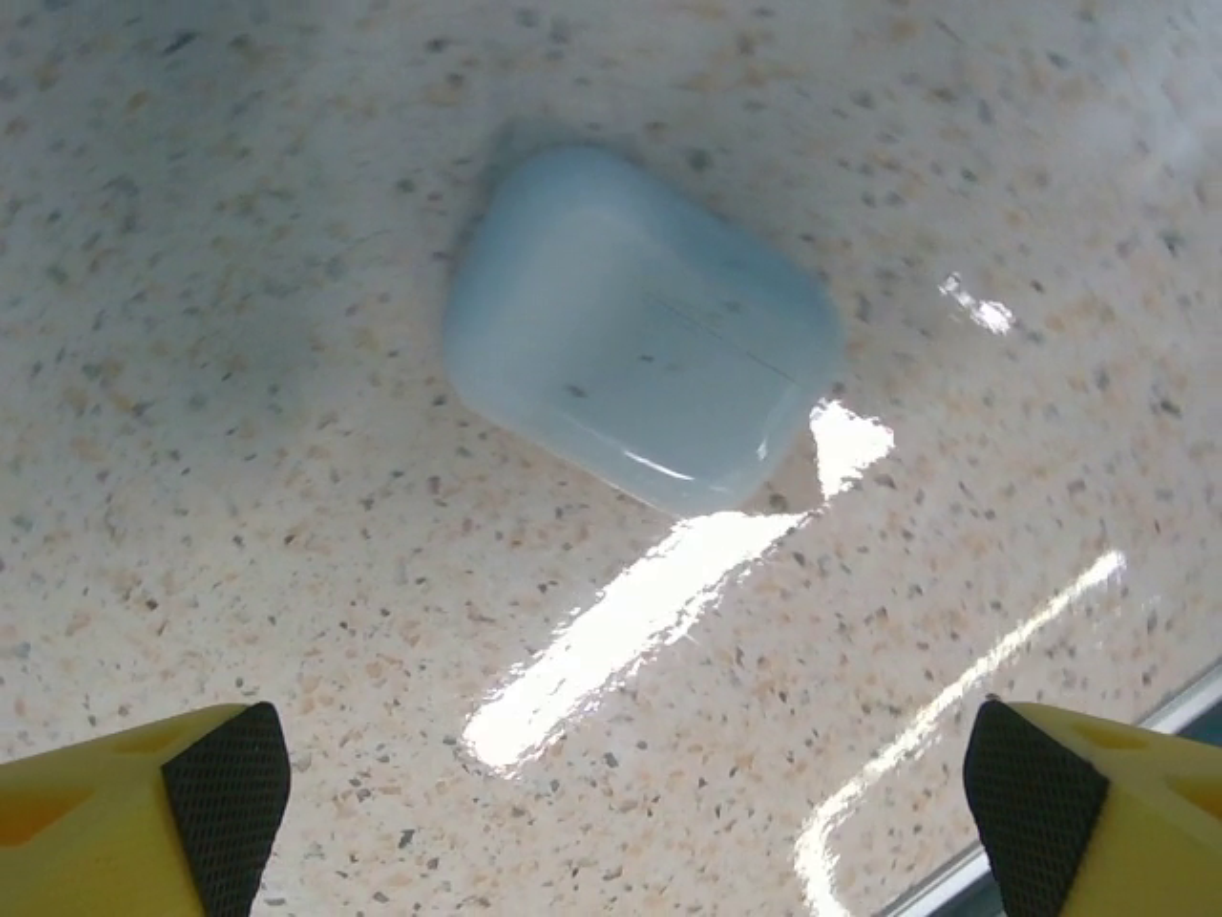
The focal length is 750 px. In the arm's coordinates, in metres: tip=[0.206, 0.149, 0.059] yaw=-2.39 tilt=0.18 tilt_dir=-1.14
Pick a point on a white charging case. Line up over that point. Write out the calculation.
White charging case: pixel (640, 325)
Where the gripper would land: (608, 569)
Gap right in the image: about 0.005 m
Gap up in the image: about 0.048 m
Image right, in the arm's axes = (cos(yaw), sin(yaw)) = (cos(-2.39), sin(-2.39)) = (-0.731, -0.683)
Image up, in the arm's axes = (-sin(yaw), cos(yaw)) = (0.683, -0.731)
Move = gap right * image right + gap up * image up = 0.005 * (-0.731, -0.683) + 0.048 * (0.683, -0.731) = (0.029, -0.039) m
Goal = tip + move = (0.206, 0.149) + (0.029, -0.039) = (0.235, 0.110) m
Distance to move = sqrt(0.029^2 + (-0.039)^2) = 0.049 m
Lined up already (within 0.02 m)? 0.049 >= 0.02, so no
